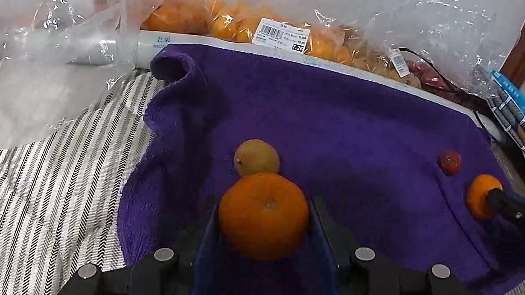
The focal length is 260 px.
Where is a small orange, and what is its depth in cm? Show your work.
Position in the image: (263, 217)
Endpoints: (225, 193), (302, 238)
Span in the image = sqrt((302 - 225)^2 + (238 - 193)^2) = 89 px
Physical span: about 3.7 cm
Distance from the camera = focal length * physical span / span in the image = 260 * 3.7 / 89 = 10.8 cm
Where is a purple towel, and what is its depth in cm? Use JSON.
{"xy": [361, 144], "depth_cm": 21.2}
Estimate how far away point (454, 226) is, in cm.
17.3
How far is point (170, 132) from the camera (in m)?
0.126
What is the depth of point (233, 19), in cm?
27.3
